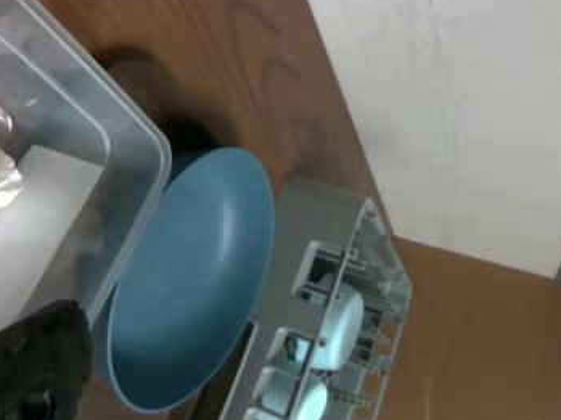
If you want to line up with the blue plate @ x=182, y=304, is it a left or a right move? Left
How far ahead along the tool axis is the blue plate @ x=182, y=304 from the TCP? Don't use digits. Twenty-seven centimetres
